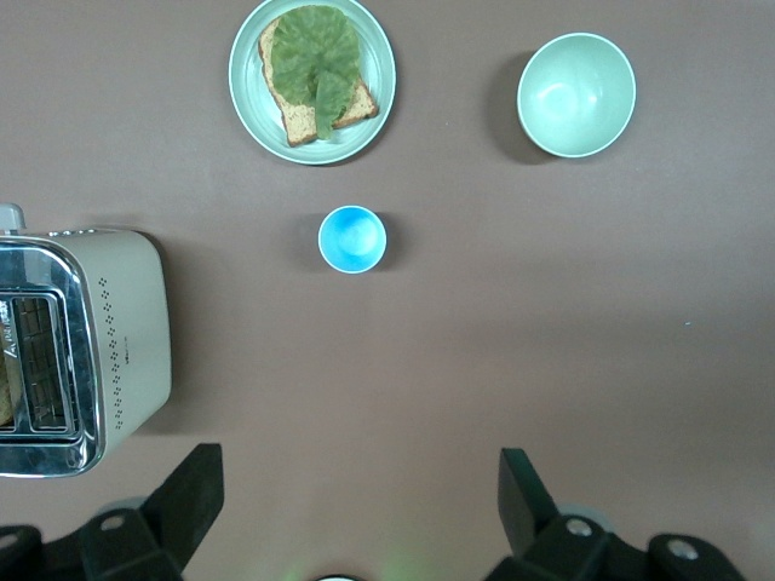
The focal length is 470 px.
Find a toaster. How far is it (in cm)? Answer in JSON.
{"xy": [85, 321], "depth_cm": 45.3}
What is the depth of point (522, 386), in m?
0.655
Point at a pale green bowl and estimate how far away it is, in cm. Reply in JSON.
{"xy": [577, 84], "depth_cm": 56.2}
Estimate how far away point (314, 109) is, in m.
0.550
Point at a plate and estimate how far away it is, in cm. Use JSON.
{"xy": [254, 103], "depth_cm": 57.0}
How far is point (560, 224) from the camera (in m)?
0.612
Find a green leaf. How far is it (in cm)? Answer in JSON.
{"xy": [316, 53], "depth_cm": 54.2}
